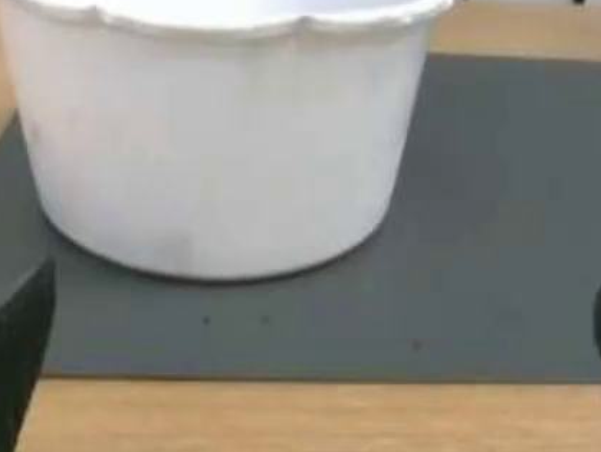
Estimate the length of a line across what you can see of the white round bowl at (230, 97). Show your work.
Actual size ≈ 18.2 cm
Edges: (17, 97), (414, 97)
Size in the image = 414 - 17 = 397 px
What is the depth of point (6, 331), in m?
0.109
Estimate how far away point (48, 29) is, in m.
0.276
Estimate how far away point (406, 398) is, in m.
0.269
